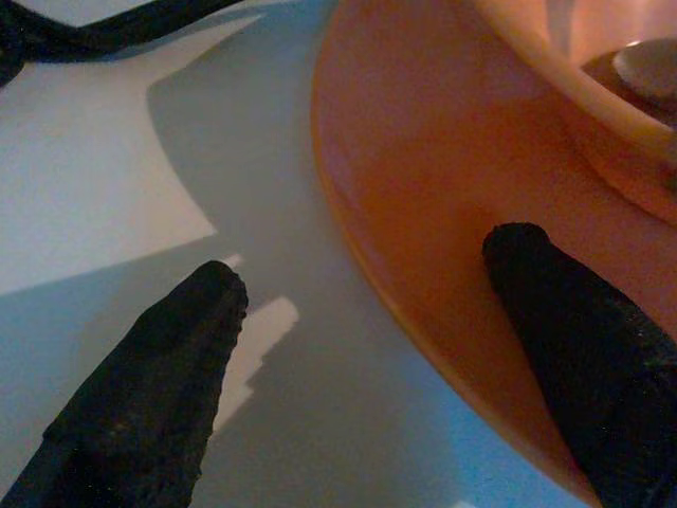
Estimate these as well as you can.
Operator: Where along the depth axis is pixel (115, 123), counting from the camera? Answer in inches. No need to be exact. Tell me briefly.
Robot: The depth is 6 inches.
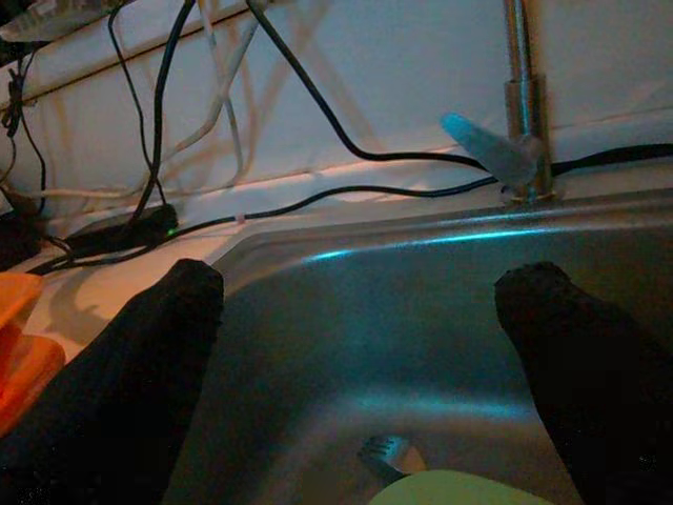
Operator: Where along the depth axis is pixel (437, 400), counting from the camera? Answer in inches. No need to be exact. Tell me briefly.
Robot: The depth is 14 inches.
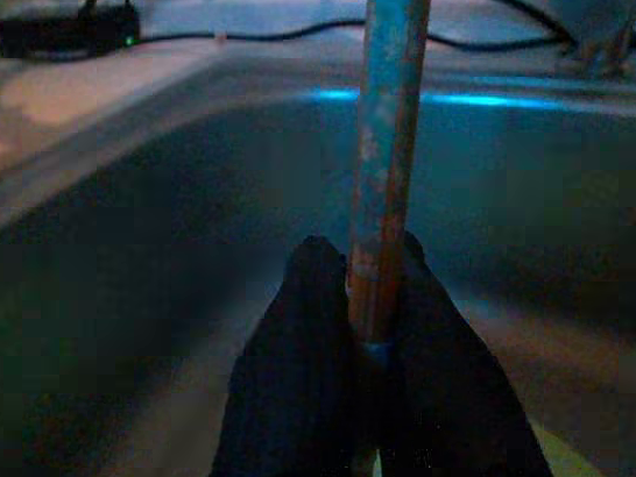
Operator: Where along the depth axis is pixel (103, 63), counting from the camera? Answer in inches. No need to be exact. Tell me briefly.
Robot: The depth is 16 inches.
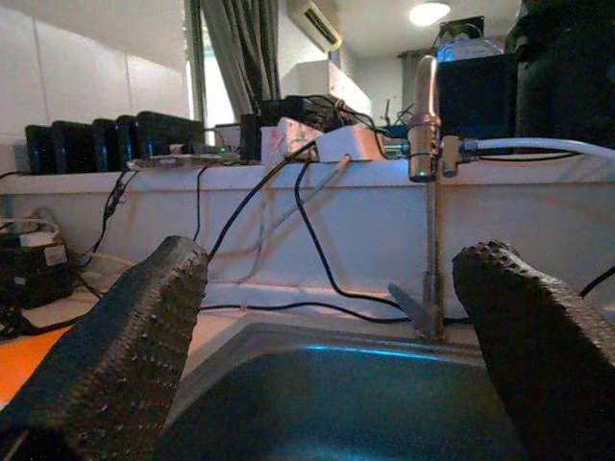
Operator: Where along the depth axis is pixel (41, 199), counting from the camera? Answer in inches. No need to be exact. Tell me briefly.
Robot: The depth is 31 inches.
